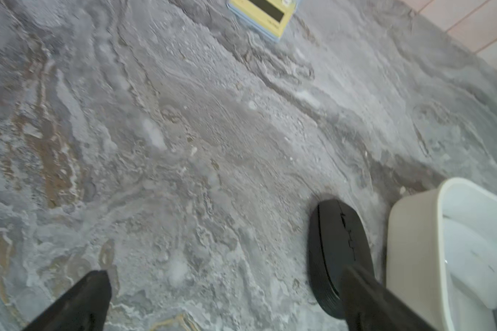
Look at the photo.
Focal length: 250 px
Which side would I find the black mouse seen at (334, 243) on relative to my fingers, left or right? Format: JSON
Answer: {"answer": "right"}
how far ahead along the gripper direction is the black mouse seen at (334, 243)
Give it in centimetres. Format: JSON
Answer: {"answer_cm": 9.6}
